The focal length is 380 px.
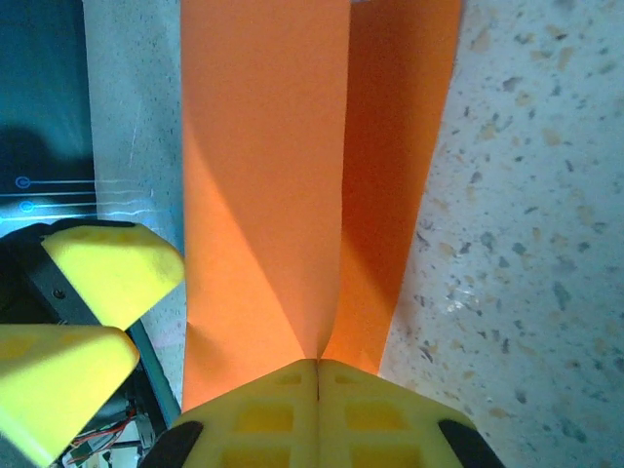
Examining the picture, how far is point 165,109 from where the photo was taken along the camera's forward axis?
23.1cm

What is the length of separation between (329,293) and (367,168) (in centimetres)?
3.1

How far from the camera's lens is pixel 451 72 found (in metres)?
0.074

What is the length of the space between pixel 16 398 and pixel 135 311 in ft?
0.268

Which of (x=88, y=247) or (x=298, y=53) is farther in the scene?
(x=88, y=247)

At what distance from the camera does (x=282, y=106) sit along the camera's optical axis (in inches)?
3.91

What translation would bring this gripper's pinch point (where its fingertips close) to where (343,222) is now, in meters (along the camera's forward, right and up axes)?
(0.001, 0.006, 0.038)

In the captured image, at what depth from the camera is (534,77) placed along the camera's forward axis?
0.203ft

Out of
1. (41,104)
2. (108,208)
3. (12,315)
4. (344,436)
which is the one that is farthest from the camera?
(41,104)

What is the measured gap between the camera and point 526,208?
65mm

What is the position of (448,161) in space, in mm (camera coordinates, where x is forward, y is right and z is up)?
(77, 27, 15)

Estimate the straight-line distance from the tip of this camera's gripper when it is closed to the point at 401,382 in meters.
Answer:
0.020

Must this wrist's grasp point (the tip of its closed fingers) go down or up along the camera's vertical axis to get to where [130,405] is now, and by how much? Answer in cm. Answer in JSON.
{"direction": "down", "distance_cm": 13.0}

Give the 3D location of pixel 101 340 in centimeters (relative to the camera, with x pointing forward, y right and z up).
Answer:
(11.4, -6.4, -3.1)

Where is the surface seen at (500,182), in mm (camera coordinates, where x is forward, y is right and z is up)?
(68, 34, 10)

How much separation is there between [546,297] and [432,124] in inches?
1.52

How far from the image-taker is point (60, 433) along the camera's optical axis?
0.357 ft

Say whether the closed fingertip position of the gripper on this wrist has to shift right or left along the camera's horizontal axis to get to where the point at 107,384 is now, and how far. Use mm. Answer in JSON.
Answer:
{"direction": "left", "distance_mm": 64}

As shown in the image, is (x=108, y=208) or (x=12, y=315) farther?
(x=108, y=208)

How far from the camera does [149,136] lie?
0.269 metres

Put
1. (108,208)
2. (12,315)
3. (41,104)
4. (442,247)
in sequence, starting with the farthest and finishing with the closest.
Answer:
(41,104) → (108,208) → (12,315) → (442,247)

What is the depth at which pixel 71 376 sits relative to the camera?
10.9 cm

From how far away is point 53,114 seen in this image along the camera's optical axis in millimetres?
535

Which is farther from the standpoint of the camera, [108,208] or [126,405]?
[108,208]

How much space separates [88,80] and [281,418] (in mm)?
627

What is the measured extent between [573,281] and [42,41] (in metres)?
0.653

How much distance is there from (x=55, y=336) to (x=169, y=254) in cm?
6.2
